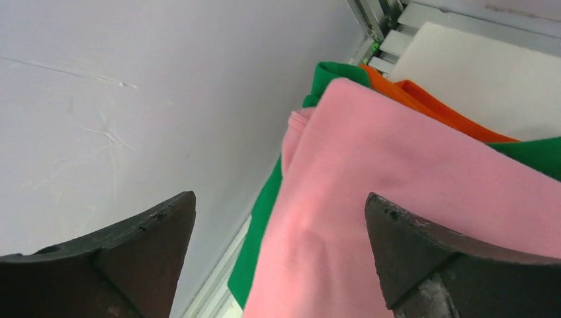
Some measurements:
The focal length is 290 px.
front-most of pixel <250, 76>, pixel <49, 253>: pixel <49, 253>
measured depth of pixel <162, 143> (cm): 23.2
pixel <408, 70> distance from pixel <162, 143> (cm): 22.0
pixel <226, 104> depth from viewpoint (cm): 25.3
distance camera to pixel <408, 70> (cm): 24.8
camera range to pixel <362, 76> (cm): 22.9
